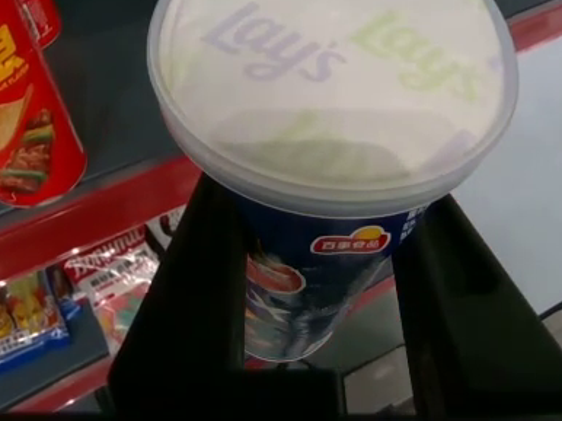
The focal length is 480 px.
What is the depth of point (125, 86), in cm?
36.9
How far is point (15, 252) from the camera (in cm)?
30.9
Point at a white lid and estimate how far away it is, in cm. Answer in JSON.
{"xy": [332, 56], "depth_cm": 7.6}
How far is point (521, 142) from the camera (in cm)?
158.6
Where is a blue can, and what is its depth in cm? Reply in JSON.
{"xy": [316, 258], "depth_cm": 8.8}
